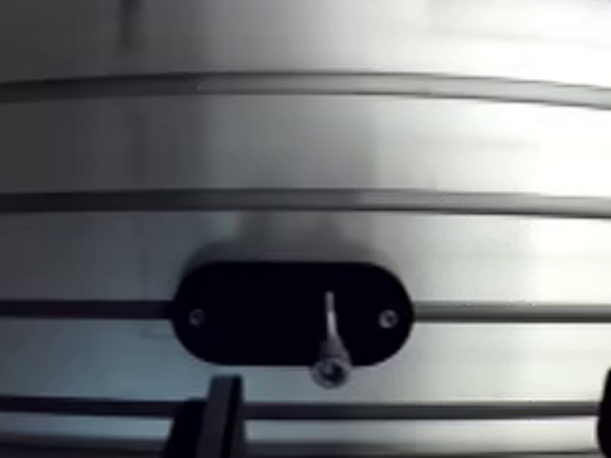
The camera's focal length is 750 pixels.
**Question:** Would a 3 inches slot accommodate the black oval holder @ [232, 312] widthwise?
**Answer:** yes

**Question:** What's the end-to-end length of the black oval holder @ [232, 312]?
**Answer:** 4.2 inches

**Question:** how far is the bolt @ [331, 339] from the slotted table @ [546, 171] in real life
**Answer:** 4.7 inches

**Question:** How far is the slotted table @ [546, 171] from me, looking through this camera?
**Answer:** 12.1 inches

